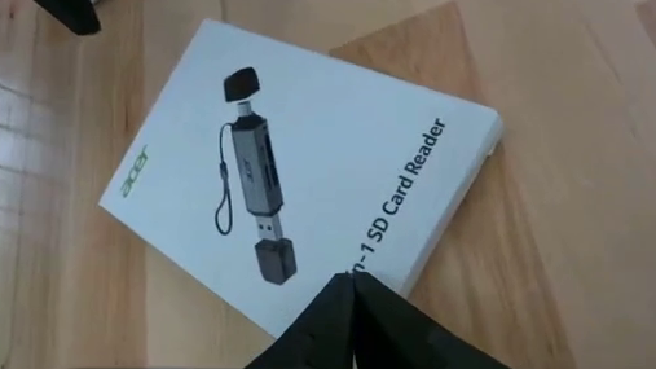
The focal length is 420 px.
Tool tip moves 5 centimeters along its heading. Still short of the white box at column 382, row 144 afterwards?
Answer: no
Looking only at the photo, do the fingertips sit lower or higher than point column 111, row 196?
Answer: lower
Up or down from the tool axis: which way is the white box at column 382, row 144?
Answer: up
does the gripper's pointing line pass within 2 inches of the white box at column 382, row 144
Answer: yes
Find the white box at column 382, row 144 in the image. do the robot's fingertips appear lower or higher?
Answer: lower
